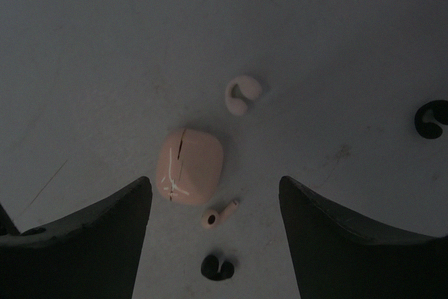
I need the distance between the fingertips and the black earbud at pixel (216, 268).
9.7 centimetres
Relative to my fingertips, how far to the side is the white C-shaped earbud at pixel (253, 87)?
2.7 centimetres right
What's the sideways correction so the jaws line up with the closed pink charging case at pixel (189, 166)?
1.7 centimetres left
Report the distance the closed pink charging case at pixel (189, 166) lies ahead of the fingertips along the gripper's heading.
2.6 centimetres
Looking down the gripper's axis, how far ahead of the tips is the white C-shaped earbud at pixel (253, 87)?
6.5 centimetres
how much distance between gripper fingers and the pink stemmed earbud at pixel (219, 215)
6.7 centimetres
